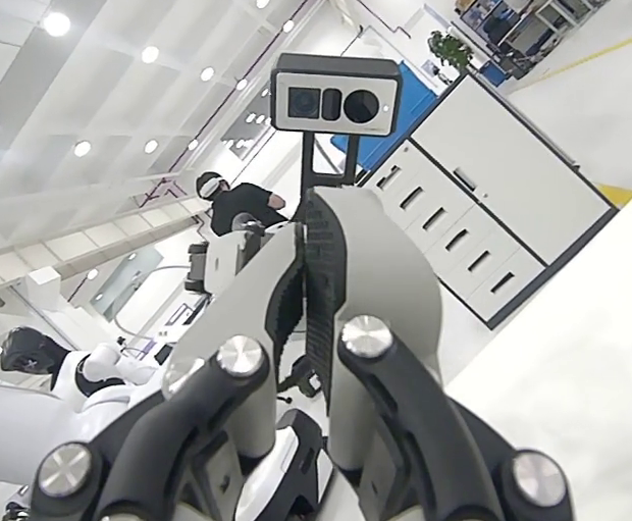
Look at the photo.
ok so the spot at pixel (468, 198) and the spot at pixel (348, 36), which one is further away from the camera in this shot
Answer in a sentence.
Answer: The spot at pixel (348, 36) is further.
Compare the depth of the spot at pixel (518, 434) and the spot at pixel (220, 77). Which is farther? Answer in a sentence.
Answer: The spot at pixel (220, 77) is further.
Compare the depth of the spot at pixel (147, 0) and the spot at pixel (8, 468); which is closer to the camera? Answer in a sentence.
Answer: The closer one is the spot at pixel (8, 468).
distance from the spot at pixel (220, 77) to the spot at pixel (518, 434) (m)? Tell me briefly.
Answer: Looks like 6.38 metres.
Depth reading at the spot at pixel (53, 258) (m)? Answer in a sentence.
Answer: The camera is 5.59 metres from the spot at pixel (53, 258).
Estimate how far the spot at pixel (53, 258) lies from the spot at pixel (147, 0) in the physical scene. Answer in m. Answer in a sentence.
Answer: That's roughly 3.19 metres.
From the spot at pixel (348, 36), how far is the spot at pixel (8, 468) (m)? Answer in a sentence.
Answer: It comes to 6.44 metres.
